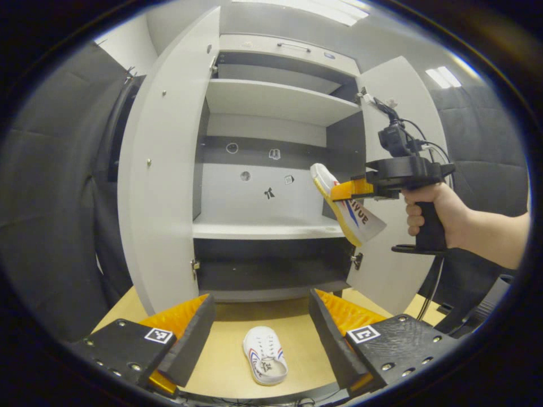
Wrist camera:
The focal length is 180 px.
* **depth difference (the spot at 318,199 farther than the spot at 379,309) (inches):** 10.7
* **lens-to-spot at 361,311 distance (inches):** 3.8
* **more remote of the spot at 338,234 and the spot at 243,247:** spot at 243,247
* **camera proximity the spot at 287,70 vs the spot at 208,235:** spot at 208,235
